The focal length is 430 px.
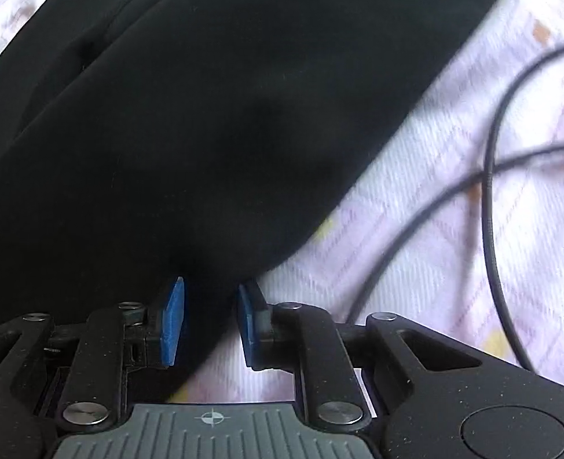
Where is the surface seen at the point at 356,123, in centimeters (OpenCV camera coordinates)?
(2.9, -3.9, 15.6)

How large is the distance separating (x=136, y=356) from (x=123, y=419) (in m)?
0.033

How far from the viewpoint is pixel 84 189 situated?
0.166 meters

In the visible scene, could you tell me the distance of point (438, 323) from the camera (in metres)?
0.133

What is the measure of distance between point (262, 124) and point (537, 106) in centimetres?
11.0

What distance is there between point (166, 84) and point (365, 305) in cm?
11.8

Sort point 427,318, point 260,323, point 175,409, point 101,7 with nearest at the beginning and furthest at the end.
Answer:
1. point 175,409
2. point 260,323
3. point 427,318
4. point 101,7

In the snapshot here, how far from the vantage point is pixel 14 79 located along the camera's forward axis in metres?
0.238

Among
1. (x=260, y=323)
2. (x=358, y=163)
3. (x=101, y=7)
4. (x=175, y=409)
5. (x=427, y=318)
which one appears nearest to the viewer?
(x=175, y=409)

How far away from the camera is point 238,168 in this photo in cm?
15.9

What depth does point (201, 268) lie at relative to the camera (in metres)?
0.151

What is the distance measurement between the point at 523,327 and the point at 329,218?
0.265 feet

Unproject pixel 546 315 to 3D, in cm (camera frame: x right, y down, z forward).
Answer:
(8.8, 3.0, 12.1)

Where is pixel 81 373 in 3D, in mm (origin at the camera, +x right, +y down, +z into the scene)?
(-35, 27, 69)

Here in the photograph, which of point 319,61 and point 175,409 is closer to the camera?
point 175,409

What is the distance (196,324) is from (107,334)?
0.066m

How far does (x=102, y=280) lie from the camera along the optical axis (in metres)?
0.157

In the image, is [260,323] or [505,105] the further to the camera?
[505,105]

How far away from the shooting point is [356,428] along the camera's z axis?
0.062 metres

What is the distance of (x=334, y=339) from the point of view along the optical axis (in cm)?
8.9

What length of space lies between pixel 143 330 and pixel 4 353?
3.3 centimetres

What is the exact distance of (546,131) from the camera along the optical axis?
13.7 cm

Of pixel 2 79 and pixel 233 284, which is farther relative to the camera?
pixel 2 79
